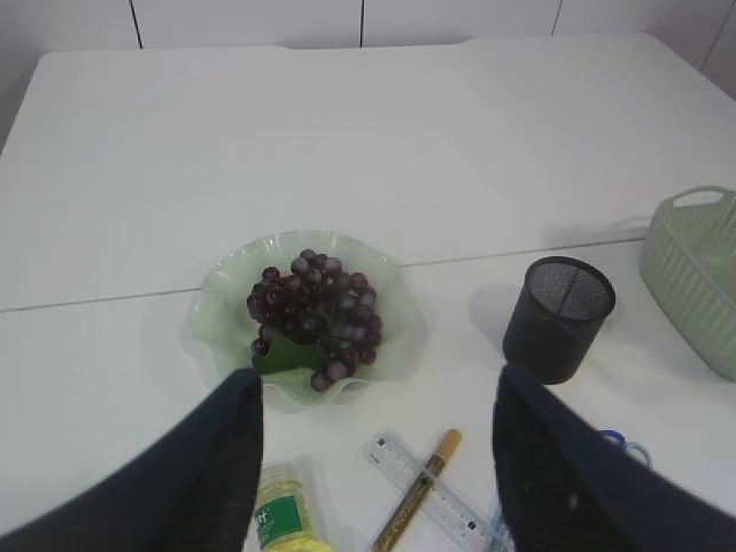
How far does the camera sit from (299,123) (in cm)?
88.0

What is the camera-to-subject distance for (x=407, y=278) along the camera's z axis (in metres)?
0.669

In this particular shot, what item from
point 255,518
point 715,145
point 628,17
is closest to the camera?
point 255,518

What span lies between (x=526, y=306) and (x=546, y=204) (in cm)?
28.7

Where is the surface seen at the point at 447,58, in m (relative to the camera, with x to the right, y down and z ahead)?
(0.149, -0.406, 1.054)

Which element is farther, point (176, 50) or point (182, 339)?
point (176, 50)

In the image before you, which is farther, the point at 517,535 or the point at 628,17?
the point at 628,17

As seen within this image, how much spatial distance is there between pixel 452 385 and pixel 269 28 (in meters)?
0.764

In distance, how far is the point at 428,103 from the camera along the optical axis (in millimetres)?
939

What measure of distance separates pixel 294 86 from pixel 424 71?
23.8cm

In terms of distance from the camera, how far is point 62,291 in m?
0.630

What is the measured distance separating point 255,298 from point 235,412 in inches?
17.62

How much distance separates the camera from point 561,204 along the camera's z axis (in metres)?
0.780

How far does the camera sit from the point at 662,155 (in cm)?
87.1

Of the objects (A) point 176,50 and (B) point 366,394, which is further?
(A) point 176,50

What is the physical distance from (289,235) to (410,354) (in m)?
0.185

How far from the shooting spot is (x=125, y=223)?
2.320ft

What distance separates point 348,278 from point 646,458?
0.327 m

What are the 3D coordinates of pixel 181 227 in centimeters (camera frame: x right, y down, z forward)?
(-23.2, -6.0, 70.8)

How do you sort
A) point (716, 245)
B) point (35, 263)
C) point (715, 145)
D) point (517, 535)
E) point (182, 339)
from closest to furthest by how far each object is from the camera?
point (517, 535) < point (182, 339) < point (35, 263) < point (716, 245) < point (715, 145)

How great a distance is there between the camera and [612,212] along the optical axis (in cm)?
77.3

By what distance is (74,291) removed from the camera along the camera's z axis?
631 mm

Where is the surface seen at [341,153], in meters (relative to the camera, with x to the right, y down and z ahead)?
(-0.039, -0.180, 0.834)
